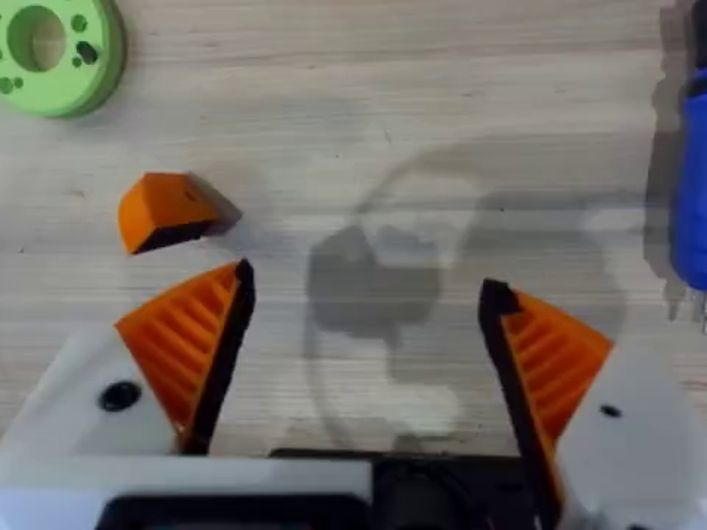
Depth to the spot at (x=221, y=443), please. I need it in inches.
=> 14.2in
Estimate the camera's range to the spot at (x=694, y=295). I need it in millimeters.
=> 312mm
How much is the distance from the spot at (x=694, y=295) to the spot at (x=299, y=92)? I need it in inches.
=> 10.3in
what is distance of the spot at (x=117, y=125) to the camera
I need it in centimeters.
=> 33.8cm
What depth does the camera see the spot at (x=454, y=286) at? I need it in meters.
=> 0.328m
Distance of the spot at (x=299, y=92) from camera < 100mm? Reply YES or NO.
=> NO
